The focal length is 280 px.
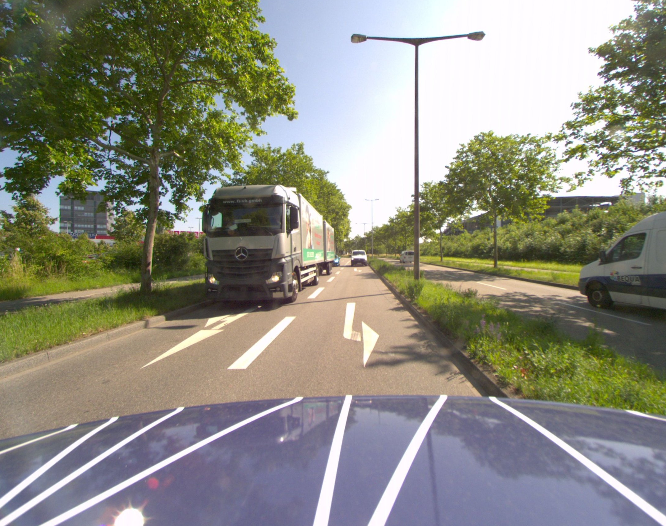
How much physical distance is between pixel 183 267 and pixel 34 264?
35.3 feet

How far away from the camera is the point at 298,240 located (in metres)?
9.62

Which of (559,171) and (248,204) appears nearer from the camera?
(248,204)

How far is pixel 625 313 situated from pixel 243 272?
10087mm

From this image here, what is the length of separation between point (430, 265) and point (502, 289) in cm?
2088

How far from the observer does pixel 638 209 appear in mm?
25600

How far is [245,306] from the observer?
9.55 metres

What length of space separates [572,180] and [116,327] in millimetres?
17579

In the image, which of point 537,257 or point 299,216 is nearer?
point 299,216

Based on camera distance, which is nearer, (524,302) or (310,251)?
(524,302)

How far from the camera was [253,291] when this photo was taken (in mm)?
8013

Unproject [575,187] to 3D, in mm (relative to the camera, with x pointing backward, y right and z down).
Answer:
(-12430, 11445, -3542)

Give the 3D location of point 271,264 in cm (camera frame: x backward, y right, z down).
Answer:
(-798, -168, 4)

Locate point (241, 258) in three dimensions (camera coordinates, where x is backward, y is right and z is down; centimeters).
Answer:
(-807, -255, -12)

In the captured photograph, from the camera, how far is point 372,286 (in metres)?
13.8

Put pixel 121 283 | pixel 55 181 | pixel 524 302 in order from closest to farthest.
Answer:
pixel 55 181 < pixel 524 302 < pixel 121 283

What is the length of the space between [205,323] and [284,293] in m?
2.09

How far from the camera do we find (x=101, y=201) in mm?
11354

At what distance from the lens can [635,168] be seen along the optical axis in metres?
11.6

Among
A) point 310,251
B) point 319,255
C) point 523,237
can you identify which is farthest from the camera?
point 523,237

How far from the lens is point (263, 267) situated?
7.98m

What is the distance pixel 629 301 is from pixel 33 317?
14217mm

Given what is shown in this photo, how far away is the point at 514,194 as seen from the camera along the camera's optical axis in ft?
60.0
